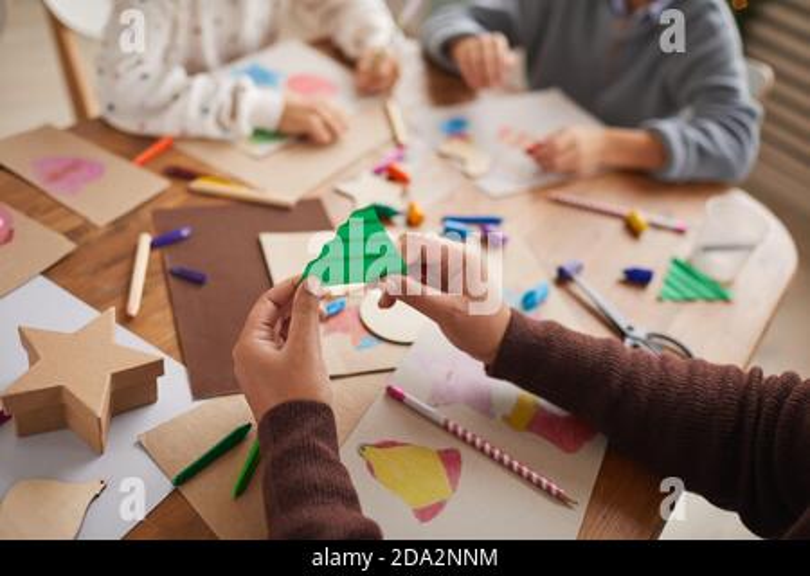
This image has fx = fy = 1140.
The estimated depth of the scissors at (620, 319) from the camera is 1.033 metres.
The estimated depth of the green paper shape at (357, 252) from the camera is 0.883 metres.
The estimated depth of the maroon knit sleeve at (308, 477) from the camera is 0.814 metres.
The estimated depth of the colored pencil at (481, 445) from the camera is 0.897 metres.
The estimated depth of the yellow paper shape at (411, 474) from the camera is 0.872 metres.
